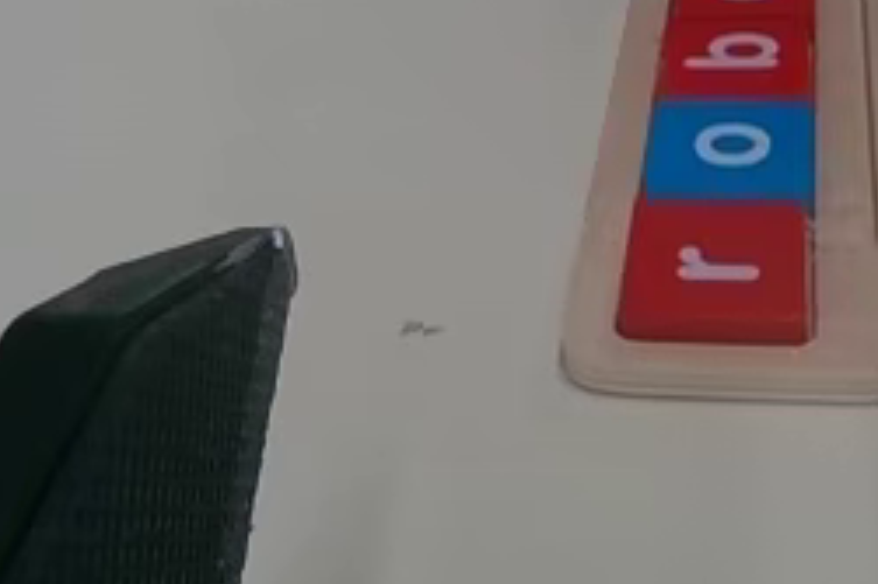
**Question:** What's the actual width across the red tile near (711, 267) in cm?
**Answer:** roughly 3.3 cm

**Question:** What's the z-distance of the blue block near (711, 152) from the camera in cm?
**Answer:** roughly 27.4 cm

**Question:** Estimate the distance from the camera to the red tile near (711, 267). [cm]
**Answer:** roughly 24.5 cm

